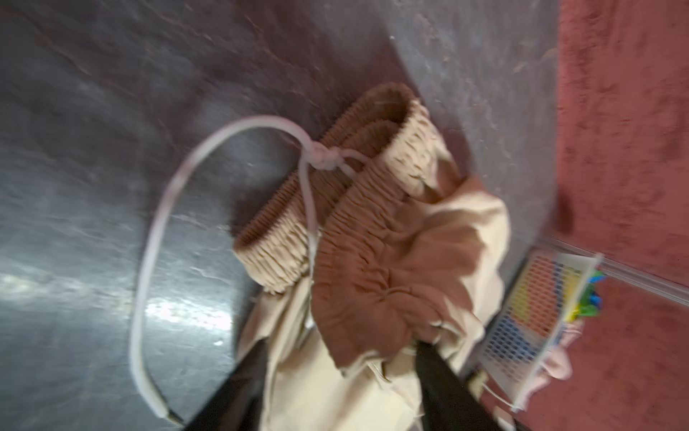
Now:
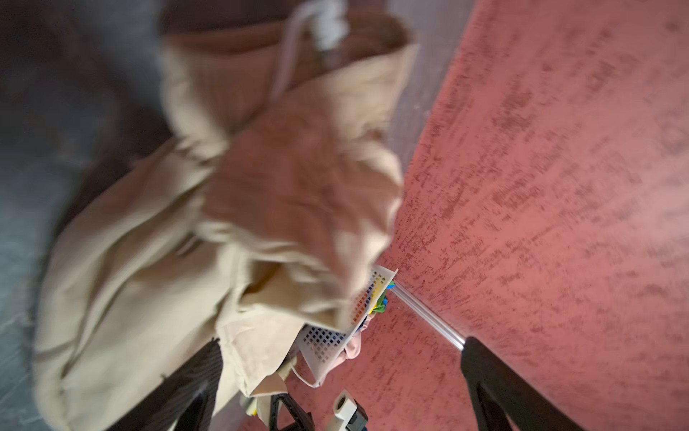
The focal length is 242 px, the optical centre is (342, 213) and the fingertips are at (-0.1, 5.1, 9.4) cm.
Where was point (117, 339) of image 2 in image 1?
[282, 409]
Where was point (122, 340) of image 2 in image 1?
[284, 409]
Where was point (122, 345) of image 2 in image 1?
[285, 413]
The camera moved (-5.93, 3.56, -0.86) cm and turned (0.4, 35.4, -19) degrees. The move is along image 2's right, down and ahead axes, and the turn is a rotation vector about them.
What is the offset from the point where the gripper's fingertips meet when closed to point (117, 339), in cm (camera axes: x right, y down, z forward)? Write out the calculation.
Match in image 1: (282, 409)
Lens distortion: small
Corrected for the turn = (282, 409) rotated by (-0.4, -35.4, 19) degrees = (-69, 458)
Parallax in x = -69 - 117 = -186 px
Pixels from centre = -69 - 342 = -411 px
Depth = (focal length × move right - pixels from centre × move ahead) / parallax = (242 × (-5.93) - (-411) × (-0.86)) / (-186) = (-1435.06 - 353.46) / (-186) = -1788.52 / (-186) = 9.6 cm
Right of the camera ≈ -9.0 cm
Down from the camera ≈ 4.7 cm
From the fingertips = (right, down, depth) - fingertips = (-9.0, 4.7, 9.6) - (-0.1, 5.1, 9.4) = (-8.9, -0.4, 0.2) cm
Is that point where the fingertips would close? no
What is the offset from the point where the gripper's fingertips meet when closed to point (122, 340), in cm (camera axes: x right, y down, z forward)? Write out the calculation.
Match in image 1: (284, 409)
Lens distortion: small
Corrected for the turn = (284, 409) rotated by (-0.4, -35.4, 19) degrees = (-63, 457)
Parallax in x = -63 - 122 = -185 px
Pixels from centre = -63 - 342 = -405 px
Depth = (focal length × move right - pixels from centre × move ahead) / parallax = (242 × (-5.93) - (-405) × (-0.86)) / (-185) = (-1435.06 - 348.3) / (-185) = -1783.36 / (-185) = 9.6 cm
Right of the camera ≈ -8.7 cm
Down from the camera ≈ 4.7 cm
From the fingertips = (right, down, depth) - fingertips = (-8.7, 4.7, 9.6) - (-0.1, 5.1, 9.4) = (-8.6, -0.4, 0.2) cm
Is that point where the fingertips would close? no
